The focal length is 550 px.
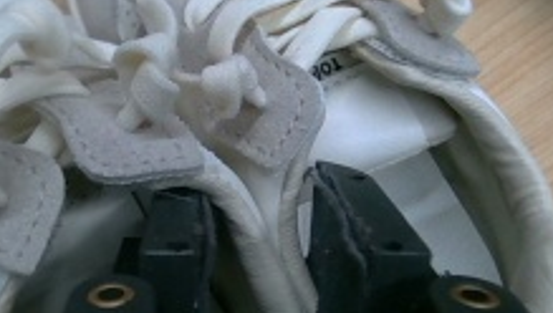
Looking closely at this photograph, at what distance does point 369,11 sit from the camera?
0.098 meters

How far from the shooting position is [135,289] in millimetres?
68

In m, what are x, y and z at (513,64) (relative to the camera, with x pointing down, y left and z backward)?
(-0.032, -0.081, -0.203)

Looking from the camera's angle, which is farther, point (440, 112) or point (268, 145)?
point (440, 112)

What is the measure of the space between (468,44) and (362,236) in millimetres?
143

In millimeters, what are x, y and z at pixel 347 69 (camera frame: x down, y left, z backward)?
(-15, -12, -100)

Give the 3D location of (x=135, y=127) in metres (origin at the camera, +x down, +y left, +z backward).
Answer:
(-0.004, 0.022, -0.082)

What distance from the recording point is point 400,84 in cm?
10.2

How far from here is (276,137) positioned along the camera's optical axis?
0.084m

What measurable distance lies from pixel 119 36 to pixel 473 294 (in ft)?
0.314

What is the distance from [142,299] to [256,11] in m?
0.052

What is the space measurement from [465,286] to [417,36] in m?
0.044

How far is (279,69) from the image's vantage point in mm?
87

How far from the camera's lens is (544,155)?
19.1 centimetres

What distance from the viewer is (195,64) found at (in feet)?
0.300

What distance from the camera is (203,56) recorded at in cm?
9.1

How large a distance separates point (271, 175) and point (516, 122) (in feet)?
0.446

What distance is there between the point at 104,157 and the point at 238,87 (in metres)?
0.023

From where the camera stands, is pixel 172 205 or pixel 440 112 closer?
pixel 172 205

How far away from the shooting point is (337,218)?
85mm
